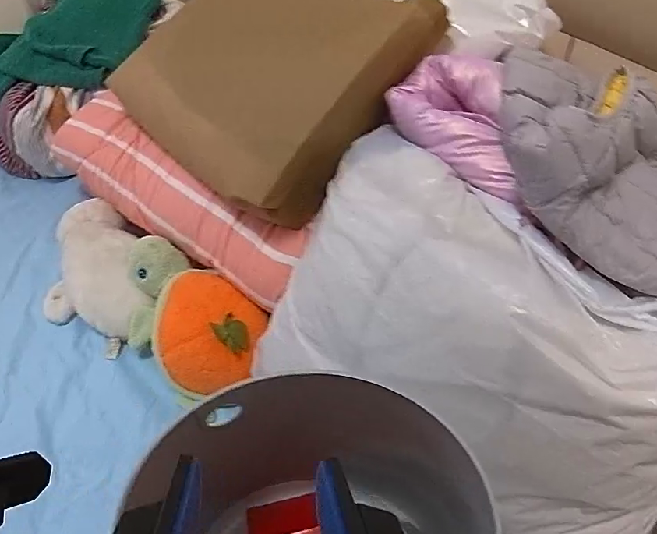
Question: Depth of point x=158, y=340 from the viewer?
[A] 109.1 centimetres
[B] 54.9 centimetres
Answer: B

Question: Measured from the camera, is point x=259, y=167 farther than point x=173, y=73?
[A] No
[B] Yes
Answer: A

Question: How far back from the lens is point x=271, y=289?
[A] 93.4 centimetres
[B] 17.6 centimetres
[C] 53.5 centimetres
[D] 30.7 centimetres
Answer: C

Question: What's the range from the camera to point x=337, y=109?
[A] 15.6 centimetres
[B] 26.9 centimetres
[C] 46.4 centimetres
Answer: C

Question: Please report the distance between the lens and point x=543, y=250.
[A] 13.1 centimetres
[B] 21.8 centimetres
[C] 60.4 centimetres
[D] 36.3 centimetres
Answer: D

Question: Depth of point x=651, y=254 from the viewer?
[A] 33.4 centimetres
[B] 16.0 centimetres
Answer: A

